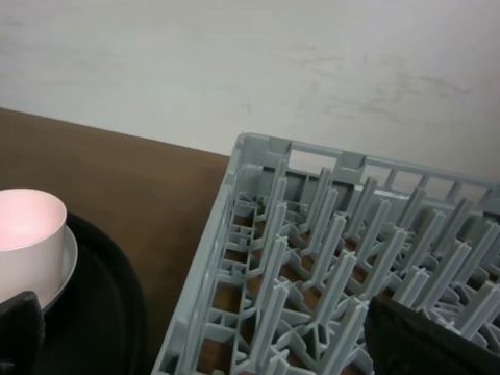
[INFO] TCP approach distance the small pink cup: 0.167 meters
[INFO] lateral correction for the small pink cup: left
